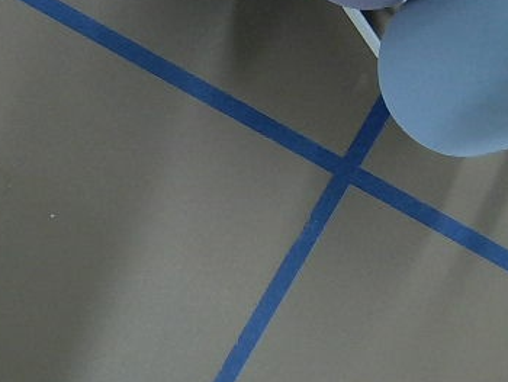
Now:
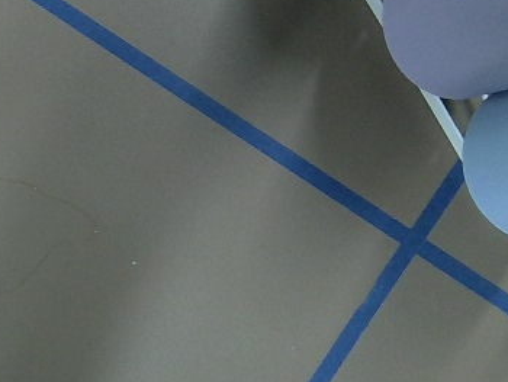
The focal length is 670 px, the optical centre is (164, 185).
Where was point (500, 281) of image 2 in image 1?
[441, 205]
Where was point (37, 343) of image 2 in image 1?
out of view
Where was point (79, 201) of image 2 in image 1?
out of view
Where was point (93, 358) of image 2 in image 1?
[19, 318]
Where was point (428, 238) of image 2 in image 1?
[362, 167]
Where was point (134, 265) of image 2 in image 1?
[54, 218]
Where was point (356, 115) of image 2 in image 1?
[276, 41]
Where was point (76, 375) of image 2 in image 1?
[3, 337]
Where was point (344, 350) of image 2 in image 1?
[281, 291]
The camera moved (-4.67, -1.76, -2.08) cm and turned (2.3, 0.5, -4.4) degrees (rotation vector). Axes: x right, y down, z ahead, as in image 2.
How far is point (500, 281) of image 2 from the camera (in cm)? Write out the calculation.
Match in image 1: (441, 205)
Lens distortion: small
With the camera's turn undone = (441, 205) rotated by (-2.3, -0.5, 4.4) degrees = (432, 253)
Parallax in x = 432 - 500 = -68 px
Pixels from centre = 432 - 164 = 268 px
Depth = (focal length * move right - pixels from centre * move ahead) / parallax = (670 * (-4.67) - 268 * (-2.08)) / (-68) = (-3128.9 - (-557.44)) / (-68) = -2571.46 / (-68) = 37.8 cm
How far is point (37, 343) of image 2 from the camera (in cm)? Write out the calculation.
Match in image 1: out of view, so can't triangulate
Estimated depth ~ 37.9 cm
